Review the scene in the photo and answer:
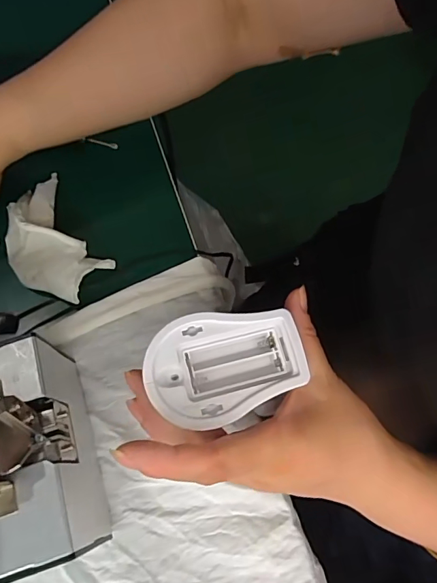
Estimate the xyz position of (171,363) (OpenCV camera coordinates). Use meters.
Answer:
(-0.026, 0.040, 0.243)

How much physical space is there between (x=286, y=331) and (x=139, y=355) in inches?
5.36

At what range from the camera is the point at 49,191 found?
0.389 metres

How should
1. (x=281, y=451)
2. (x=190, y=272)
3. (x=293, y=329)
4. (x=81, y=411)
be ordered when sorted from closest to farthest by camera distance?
1. (x=281, y=451)
2. (x=293, y=329)
3. (x=81, y=411)
4. (x=190, y=272)

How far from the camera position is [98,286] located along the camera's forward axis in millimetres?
355

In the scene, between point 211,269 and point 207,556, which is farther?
point 211,269

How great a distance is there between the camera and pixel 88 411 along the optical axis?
0.324m

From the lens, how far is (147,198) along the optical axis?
39.3 cm

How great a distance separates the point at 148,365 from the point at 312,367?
0.310 ft

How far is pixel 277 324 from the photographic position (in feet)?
0.830

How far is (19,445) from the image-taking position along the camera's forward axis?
0.240 m

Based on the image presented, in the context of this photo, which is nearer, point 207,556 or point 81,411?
point 207,556

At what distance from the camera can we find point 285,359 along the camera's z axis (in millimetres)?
250

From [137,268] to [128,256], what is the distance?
0.014m

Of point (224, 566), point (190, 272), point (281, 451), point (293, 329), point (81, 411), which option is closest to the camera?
point (281, 451)

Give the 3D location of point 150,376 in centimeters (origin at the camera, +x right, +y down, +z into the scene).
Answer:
(-3.7, 4.6, 23.6)

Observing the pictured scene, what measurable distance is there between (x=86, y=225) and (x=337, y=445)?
0.275m

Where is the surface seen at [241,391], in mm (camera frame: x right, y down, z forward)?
(13, 55, 239)

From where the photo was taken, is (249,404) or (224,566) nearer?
(249,404)

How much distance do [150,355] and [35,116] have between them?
0.207m

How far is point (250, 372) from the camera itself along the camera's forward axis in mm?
257

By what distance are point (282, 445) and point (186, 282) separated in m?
0.167

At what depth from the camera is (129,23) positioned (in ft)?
1.000
